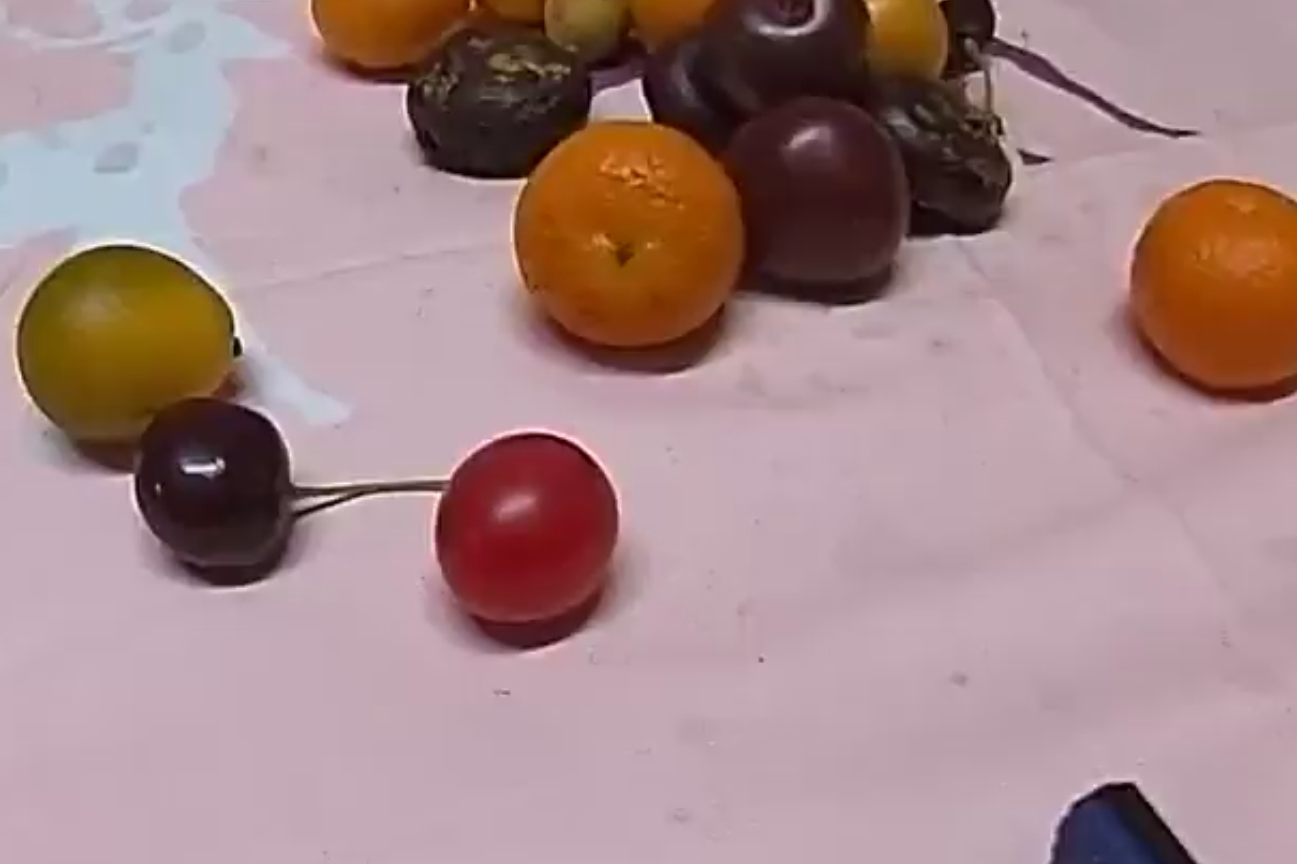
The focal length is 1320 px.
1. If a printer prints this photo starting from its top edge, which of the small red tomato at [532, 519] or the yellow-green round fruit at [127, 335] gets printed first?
the yellow-green round fruit
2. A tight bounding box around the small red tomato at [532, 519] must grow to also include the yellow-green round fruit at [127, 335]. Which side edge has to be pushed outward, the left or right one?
left
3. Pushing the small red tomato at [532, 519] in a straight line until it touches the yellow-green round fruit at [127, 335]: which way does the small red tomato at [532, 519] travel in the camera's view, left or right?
left
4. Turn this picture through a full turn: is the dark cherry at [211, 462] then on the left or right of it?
left
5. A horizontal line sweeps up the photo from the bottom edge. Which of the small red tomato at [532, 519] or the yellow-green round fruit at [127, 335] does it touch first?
the small red tomato
